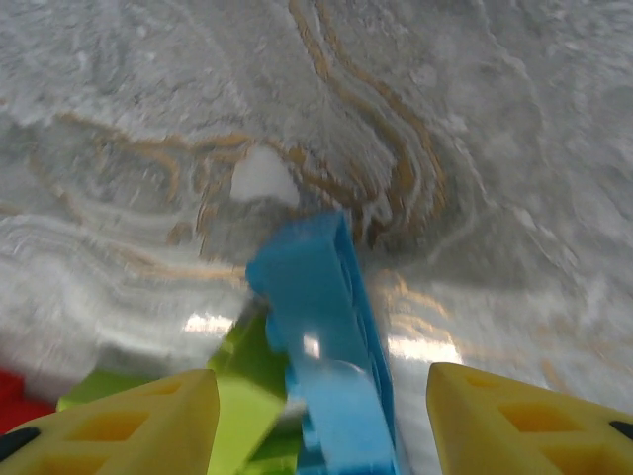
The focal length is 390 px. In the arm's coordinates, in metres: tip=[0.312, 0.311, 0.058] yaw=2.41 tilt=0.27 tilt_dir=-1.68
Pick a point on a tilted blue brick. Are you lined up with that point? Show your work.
Tilted blue brick: at (321, 328)
Spot straight below the gripper: (323, 377)
Offset right in the image: about -0.001 m
Offset up in the image: about 0.014 m
Image right, in the arm's axes = (cos(yaw), sin(yaw)) = (cos(2.41), sin(2.41)) = (-0.744, 0.668)
Image up, in the arm's axes = (-sin(yaw), cos(yaw)) = (-0.668, -0.744)
Move = offset right * image right + offset up * image up = -0.001 * (-0.744, 0.668) + 0.014 * (-0.668, -0.744) = (-0.009, -0.011) m
Goal = tip + move = (0.312, 0.311) + (-0.009, -0.011) = (0.303, 0.300) m
Length of the move = sqrt((-0.009)^2 + (-0.011)^2) = 0.014 m
Lined up (within 0.02 m)? 0.014 < 0.02, so yes
